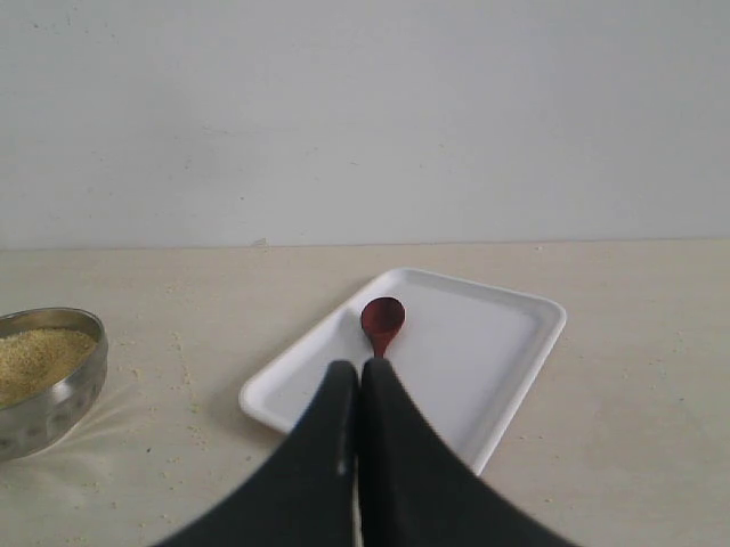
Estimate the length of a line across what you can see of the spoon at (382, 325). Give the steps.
Actual span ≈ 3.9 cm
Edge pixels: (361, 313), (396, 334)
Span in pixels = √((396 − 361)² + (334 − 313)²) = 41 px
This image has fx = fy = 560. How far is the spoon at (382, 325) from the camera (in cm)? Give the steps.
Depth = focal length × actual span ÷ span in pixels = 560 × 3.9 ÷ 41 = 53.3 cm
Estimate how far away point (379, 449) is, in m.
0.08
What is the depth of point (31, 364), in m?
0.45
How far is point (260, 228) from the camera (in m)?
0.72
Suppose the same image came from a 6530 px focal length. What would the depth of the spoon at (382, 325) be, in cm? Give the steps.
Depth = focal length × actual span ÷ span in pixels = 6530 × 3.9 ÷ 41 = 621.1 cm
